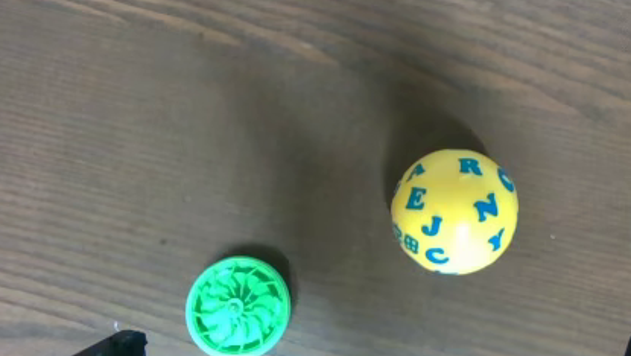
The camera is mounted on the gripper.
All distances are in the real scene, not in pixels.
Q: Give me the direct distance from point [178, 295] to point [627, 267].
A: around 0.264 m
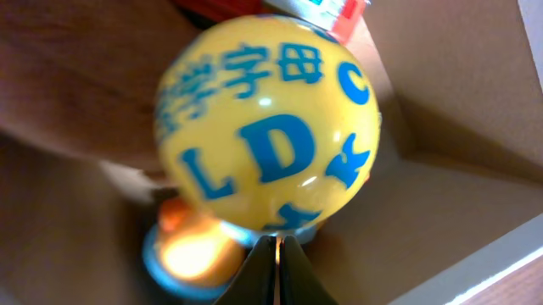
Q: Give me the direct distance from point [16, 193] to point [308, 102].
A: around 0.120 m
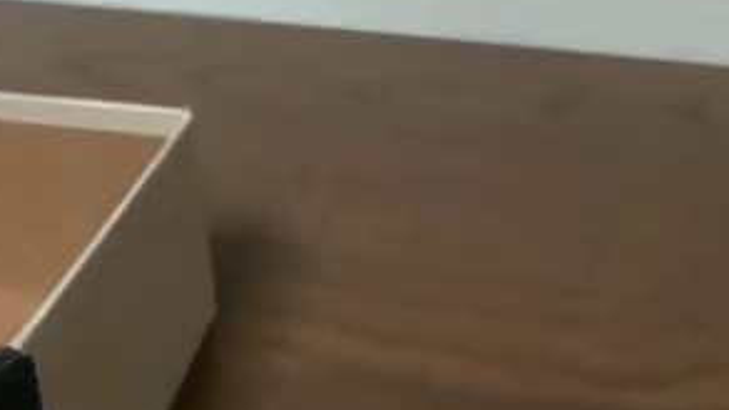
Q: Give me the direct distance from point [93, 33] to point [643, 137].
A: around 0.403 m
